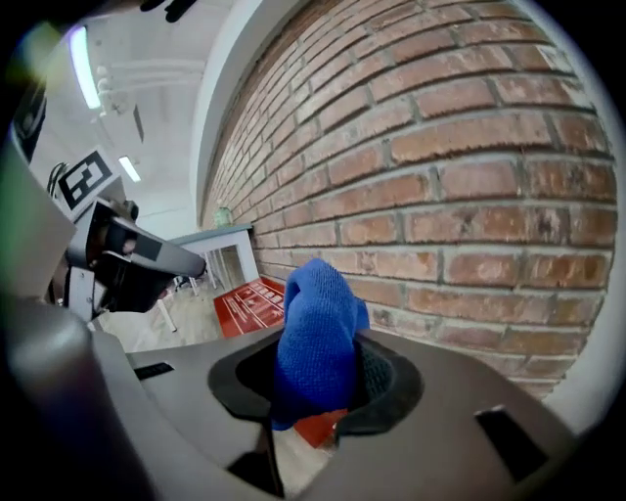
How much is the distance from pixel <235, 213> to the red fire extinguisher box at <252, 300> in cm? Format: JSON
Answer:
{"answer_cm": 62.3}
So how far away from us is the blue cloth at <315, 334> in this picture in cm? Format: JSON
Answer:
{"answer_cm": 6.9}
which one is more distant the red fire extinguisher box at <252, 300> or pixel <382, 198>
Format: JSON
Answer:
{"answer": "red fire extinguisher box at <252, 300>"}
So how far away from us is pixel <285, 273> in this picture in cm? Format: JSON
Answer:
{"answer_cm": 50.1}
